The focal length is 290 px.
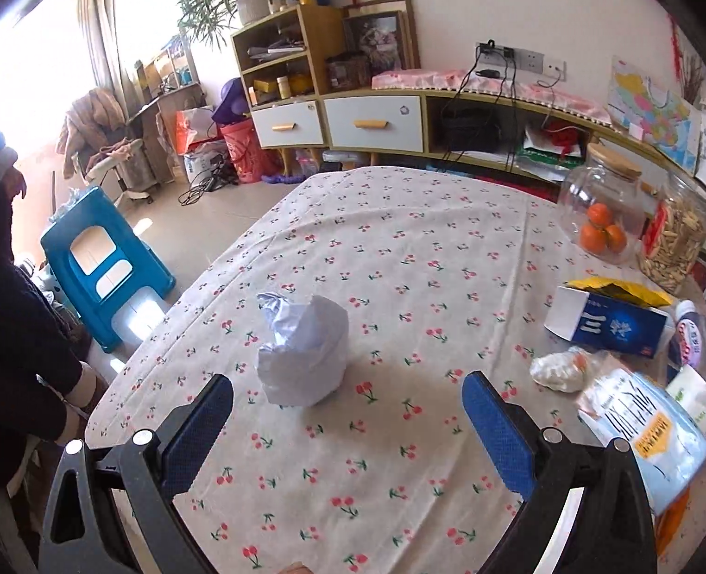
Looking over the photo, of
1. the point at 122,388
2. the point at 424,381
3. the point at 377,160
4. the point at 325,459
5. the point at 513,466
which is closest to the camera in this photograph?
the point at 513,466

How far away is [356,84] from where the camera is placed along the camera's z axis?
0.903 m

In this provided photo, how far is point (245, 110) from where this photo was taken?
1105mm

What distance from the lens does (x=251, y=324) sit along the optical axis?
270 mm

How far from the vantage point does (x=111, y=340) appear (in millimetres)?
693

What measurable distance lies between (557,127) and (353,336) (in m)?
0.871

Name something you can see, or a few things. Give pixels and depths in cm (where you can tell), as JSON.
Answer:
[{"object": "crumpled white paper ball", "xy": [303, 355], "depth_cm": 16.9}, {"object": "small white wad", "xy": [557, 369], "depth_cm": 16.3}, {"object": "light blue carton", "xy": [646, 432]}, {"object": "blue box", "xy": [606, 323]}, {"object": "cherry tablecloth", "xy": [400, 232], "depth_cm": 33.8}]

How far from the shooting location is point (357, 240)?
1.110 feet

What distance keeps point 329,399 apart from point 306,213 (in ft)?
0.930

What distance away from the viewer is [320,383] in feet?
0.603

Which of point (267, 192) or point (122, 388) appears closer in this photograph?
point (122, 388)

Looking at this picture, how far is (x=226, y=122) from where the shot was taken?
1.206m

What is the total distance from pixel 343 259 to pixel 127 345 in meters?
0.870

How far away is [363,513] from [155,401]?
0.218 metres

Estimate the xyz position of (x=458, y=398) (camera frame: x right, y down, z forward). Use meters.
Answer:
(0.078, 0.081, 0.188)

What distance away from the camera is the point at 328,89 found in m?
0.896

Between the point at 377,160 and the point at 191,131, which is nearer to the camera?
the point at 377,160

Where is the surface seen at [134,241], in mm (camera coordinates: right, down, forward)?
(-715, -159, 725)
